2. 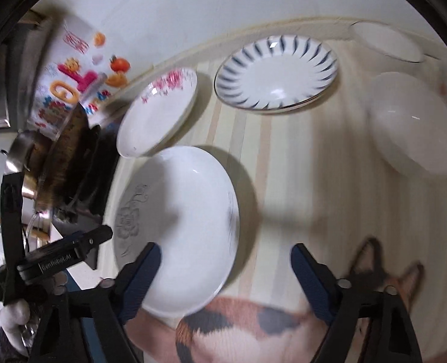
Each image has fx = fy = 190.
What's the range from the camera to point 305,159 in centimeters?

16.3 centimetres

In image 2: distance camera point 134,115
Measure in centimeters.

34.6 centimetres

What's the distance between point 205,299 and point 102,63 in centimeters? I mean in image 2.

48.1 centimetres

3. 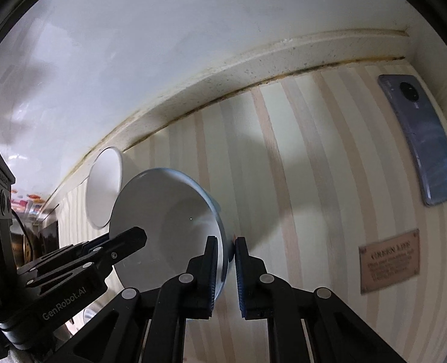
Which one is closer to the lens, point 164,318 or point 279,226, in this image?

point 164,318

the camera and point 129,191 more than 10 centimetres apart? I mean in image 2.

yes

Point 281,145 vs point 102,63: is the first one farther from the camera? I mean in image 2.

no

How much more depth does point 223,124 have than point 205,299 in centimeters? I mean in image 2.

7.7 centimetres

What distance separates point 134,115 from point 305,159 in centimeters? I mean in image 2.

34.7 centimetres

